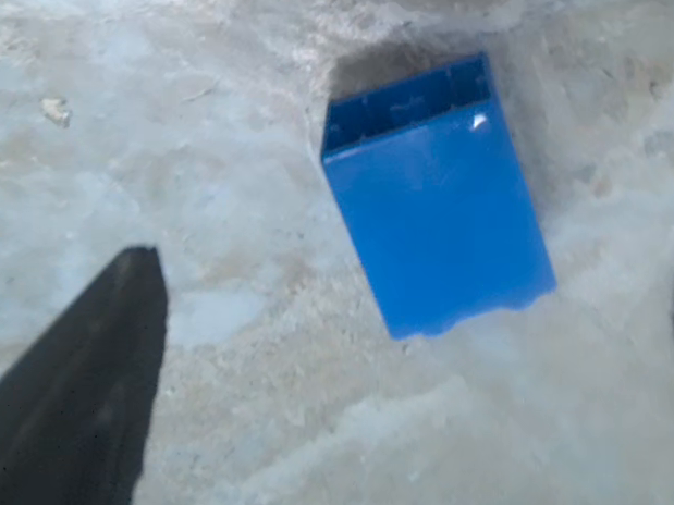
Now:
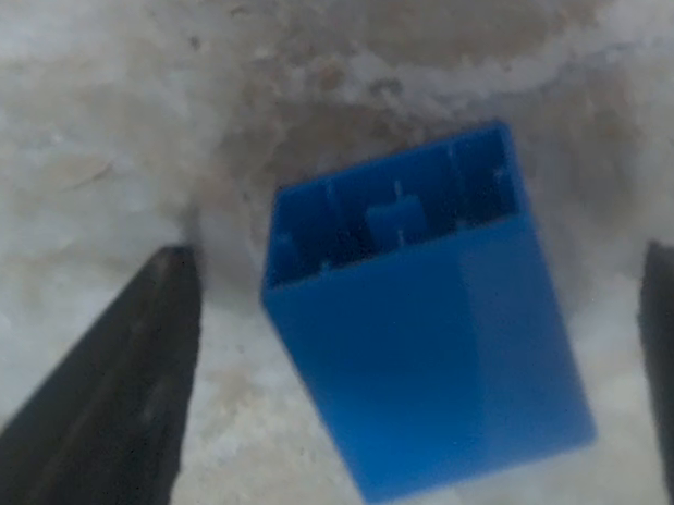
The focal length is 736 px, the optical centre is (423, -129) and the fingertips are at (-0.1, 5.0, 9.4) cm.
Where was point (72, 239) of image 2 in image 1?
[187, 141]
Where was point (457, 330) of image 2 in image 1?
[453, 189]
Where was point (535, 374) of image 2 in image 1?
[511, 234]
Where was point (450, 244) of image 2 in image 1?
[445, 120]
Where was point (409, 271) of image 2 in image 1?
[419, 143]
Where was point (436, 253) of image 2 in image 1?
[436, 128]
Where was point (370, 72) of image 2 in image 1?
[393, 16]
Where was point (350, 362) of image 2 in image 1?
[380, 213]
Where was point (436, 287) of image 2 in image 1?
[438, 157]
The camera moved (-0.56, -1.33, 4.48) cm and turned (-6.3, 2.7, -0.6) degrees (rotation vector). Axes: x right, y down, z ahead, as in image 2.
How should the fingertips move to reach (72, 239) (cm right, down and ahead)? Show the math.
Same point in image 1: (187, 141)
Lens distortion: small
With the camera's turn undone = (187, 141) rotated by (6.3, -2.7, 0.6) degrees = (154, 53)
Parallax in y = 53 - 239 = -186 px
Pixels from centre = 53 - (-129) = 182 px
Depth = (focal length × move down - pixels from centre × move ahead) / parallax = (736 × (-1.33) - 182 × 4.48) / (-186) = (-978.88 - 815.36) / (-186) = -1794.24 / (-186) = 9.6 cm
Right of the camera ≈ -4.6 cm
Down from the camera ≈ 4.5 cm
Offset = (right, down, depth) - fingertips = (-4.6, 4.5, 9.6) - (-0.1, 5.0, 9.4) = (-4.5, -0.5, 0.2) cm
Is that point where the fingertips would close? maybe
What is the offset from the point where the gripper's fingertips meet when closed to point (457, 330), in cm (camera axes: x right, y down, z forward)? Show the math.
Same point in image 1: (453, 189)
Lens distortion: small
With the camera's turn undone = (453, 189) rotated by (6.3, -2.7, 0.6) degrees = (415, 97)
Parallax in y = 97 - 330 = -233 px
Pixels from centre = 97 - (-129) = 226 px
Depth = (focal length × move down - pixels from centre × move ahead) / parallax = (736 × (-1.33) - 226 × 4.48) / (-233) = (-978.88 - 1012.48) / (-233) = -1991.36 / (-233) = 8.5 cm
Right of the camera ≈ 0.4 cm
Down from the camera ≈ 5.0 cm
Offset = (right, down, depth) - fingertips = (0.4, 5.0, 8.5) - (-0.1, 5.0, 9.4) = (0.5, 0.0, -0.9) cm
Is that point where the fingertips would close? yes
